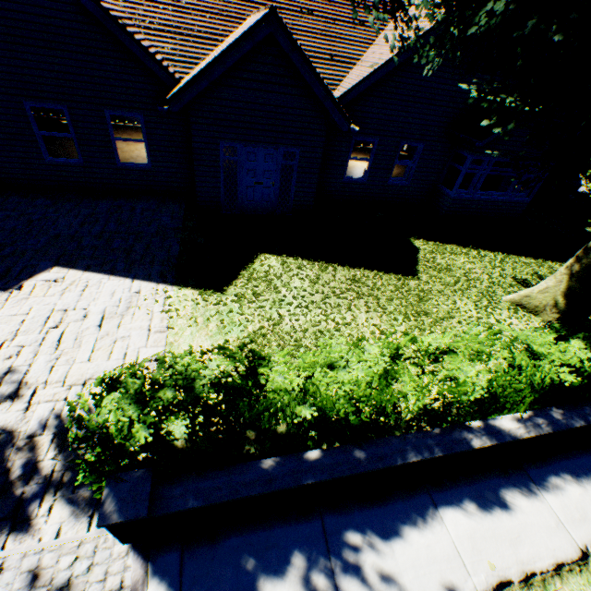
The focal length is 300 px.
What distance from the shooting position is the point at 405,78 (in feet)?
32.7

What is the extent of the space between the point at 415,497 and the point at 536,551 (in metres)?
1.61

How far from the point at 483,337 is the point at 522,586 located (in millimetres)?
3066

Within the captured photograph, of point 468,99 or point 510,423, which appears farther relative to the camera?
point 468,99

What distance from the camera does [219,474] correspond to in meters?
3.45

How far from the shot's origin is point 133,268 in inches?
290

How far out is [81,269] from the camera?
7082 mm

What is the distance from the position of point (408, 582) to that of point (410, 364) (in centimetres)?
253

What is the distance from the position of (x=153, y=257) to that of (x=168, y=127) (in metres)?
4.60

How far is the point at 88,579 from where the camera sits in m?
3.22

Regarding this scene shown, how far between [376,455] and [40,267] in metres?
8.17

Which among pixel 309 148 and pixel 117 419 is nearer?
pixel 117 419

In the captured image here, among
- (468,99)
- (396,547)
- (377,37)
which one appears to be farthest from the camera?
(377,37)

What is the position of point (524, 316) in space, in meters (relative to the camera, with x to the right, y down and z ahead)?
(6.29, 0.57, 8.09)

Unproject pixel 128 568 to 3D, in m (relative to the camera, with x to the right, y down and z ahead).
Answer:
(-1.88, 3.07, 3.32)

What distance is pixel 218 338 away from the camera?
19.8 ft

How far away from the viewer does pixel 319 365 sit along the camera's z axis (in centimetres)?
377

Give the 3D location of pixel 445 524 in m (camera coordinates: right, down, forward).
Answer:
(2.03, 3.10, 4.00)

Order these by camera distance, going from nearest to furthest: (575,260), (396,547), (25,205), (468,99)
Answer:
(396,547)
(468,99)
(575,260)
(25,205)

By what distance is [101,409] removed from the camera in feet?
10.4

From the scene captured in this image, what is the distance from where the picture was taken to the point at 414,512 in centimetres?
405

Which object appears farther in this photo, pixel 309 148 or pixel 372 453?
pixel 309 148

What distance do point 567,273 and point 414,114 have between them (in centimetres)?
737
